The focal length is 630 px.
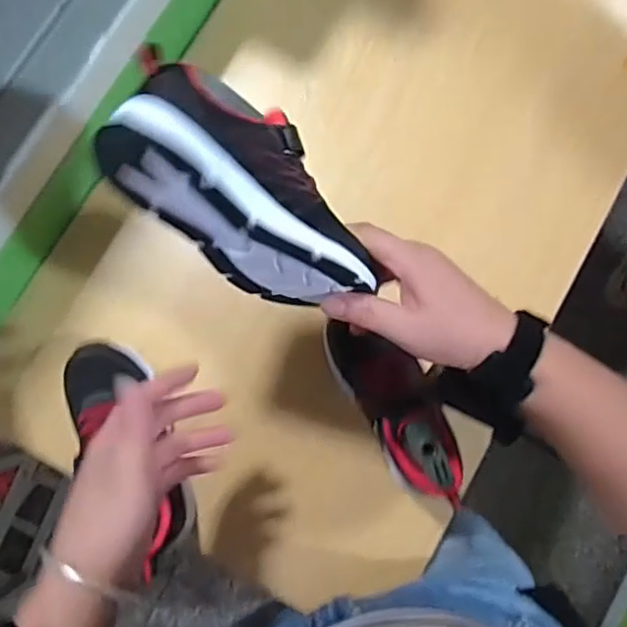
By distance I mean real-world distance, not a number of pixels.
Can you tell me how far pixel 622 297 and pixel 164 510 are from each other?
1217 millimetres

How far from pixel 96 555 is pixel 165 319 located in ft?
0.943

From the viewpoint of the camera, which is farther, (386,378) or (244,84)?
(244,84)

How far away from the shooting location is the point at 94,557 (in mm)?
372

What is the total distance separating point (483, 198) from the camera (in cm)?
67.6

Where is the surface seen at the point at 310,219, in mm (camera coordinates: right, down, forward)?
(-1, -58, 385)

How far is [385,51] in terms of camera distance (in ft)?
2.201

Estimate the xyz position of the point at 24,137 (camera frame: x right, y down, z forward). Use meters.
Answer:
(-0.235, -0.144, 0.521)

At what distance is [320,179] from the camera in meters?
0.668

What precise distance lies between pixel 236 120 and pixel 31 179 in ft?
0.821

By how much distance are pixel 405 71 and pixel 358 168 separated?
11.9 centimetres

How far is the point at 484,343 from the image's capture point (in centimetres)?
40.8

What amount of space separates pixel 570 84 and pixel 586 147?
0.070 m

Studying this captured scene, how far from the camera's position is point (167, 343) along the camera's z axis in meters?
0.627

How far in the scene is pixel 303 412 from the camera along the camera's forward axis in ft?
2.059

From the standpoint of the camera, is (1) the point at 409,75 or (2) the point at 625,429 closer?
(2) the point at 625,429

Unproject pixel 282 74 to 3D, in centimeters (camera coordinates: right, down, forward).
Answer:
(-3.2, -25.6, 66.3)

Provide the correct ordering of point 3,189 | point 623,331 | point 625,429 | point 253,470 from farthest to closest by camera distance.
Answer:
1. point 623,331
2. point 253,470
3. point 3,189
4. point 625,429

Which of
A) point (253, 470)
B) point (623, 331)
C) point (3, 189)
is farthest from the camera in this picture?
point (623, 331)

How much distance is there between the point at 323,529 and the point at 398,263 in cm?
32.2

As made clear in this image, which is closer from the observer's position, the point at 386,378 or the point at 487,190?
the point at 386,378

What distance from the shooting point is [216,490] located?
61.1cm

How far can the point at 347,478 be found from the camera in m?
0.626
